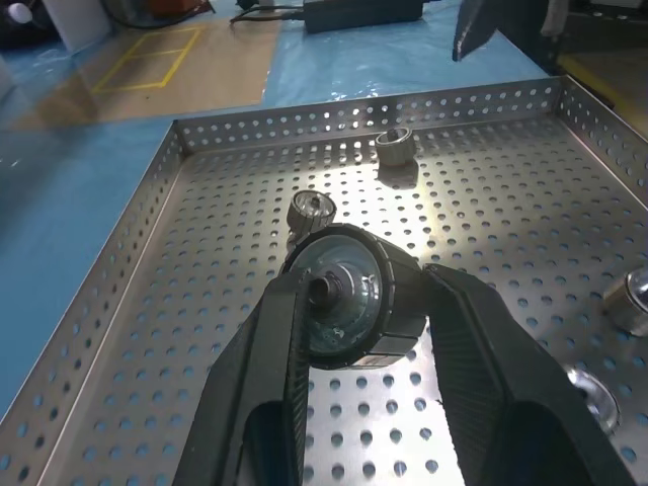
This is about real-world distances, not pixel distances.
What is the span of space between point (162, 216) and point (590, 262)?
0.330m

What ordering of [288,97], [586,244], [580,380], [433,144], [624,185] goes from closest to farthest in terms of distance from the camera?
1. [580,380]
2. [586,244]
3. [624,185]
4. [433,144]
5. [288,97]

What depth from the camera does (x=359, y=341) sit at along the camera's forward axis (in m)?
0.093

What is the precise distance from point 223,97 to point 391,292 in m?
0.496

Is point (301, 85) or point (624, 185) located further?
point (301, 85)

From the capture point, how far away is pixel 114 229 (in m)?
0.287

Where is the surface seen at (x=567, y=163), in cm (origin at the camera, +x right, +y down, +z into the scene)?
(20.9, -7.4, 33.3)

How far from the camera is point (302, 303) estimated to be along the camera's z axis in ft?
0.276

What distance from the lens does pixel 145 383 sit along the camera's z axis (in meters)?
0.232

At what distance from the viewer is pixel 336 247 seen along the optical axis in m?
0.106

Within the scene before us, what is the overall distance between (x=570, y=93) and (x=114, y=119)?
0.518 meters

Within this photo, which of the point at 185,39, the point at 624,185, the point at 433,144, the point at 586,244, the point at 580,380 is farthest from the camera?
the point at 185,39

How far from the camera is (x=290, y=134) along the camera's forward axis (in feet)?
1.331

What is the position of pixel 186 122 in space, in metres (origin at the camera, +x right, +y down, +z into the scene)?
(-0.137, -0.129, 0.396)

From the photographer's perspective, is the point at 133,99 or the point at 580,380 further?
the point at 133,99

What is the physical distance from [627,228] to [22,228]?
0.494 meters

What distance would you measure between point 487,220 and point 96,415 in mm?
286

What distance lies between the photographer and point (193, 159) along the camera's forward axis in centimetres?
40.9

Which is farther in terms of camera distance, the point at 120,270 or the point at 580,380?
the point at 120,270

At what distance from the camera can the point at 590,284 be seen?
244mm

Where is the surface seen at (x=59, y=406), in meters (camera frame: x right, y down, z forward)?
(-0.145, 0.086, 0.216)

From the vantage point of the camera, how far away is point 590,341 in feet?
0.713

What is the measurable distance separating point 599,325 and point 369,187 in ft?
0.634
